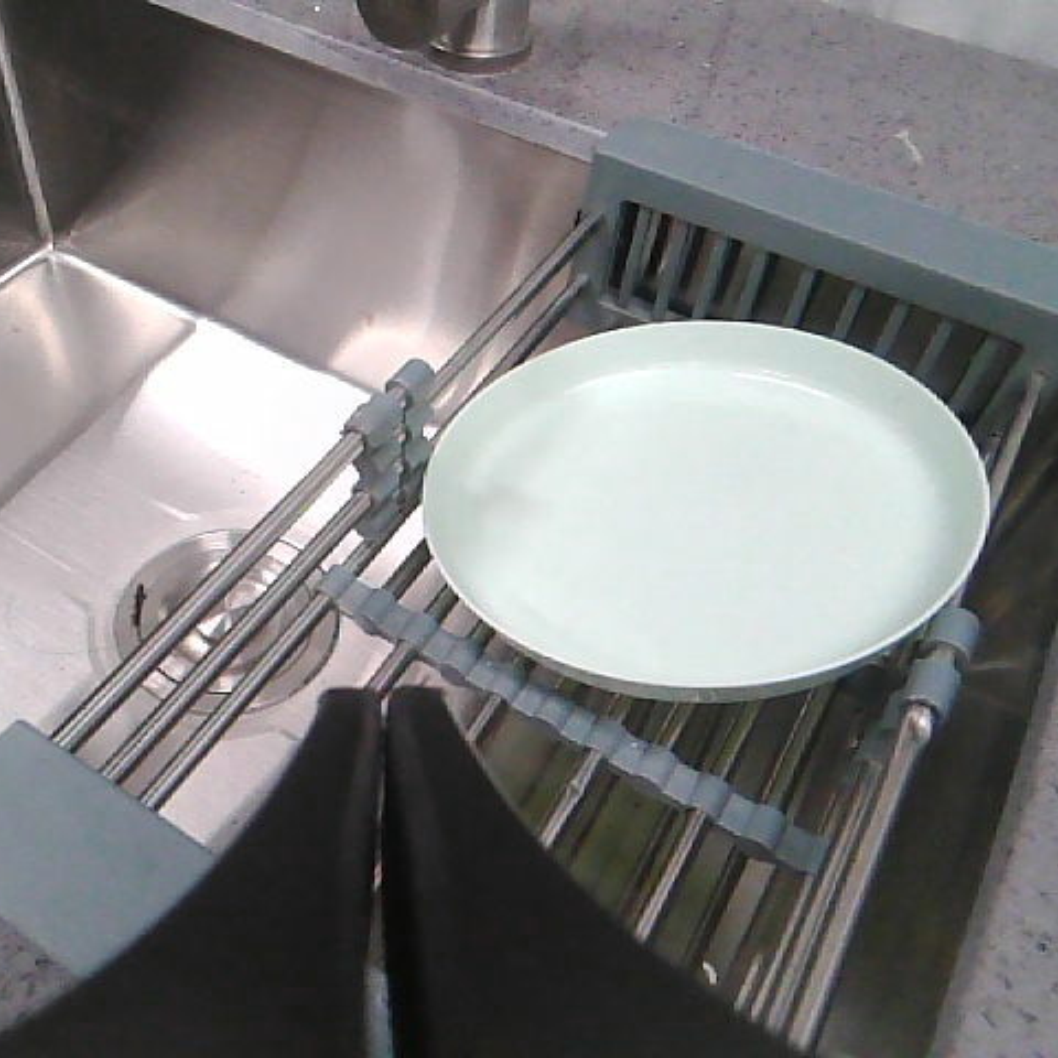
How wide must the gripper open to fit around the plate seen at <702, 492>? (Unit: centimetres) Answer in a sentence.
Answer: Width-wise, the plate seen at <702, 492> comes in at 18.1 cm.
Range to the rack seen at <565, 706>? (Unit: centimetres) Answer in a sentence.
Answer: The range from the camera to the rack seen at <565, 706> is 36.3 cm.
Give me the depth of the plate seen at <702, 492>. (Unit: centimetres) Answer in a sentence.
Answer: The camera depth at the plate seen at <702, 492> is 40.0 cm.
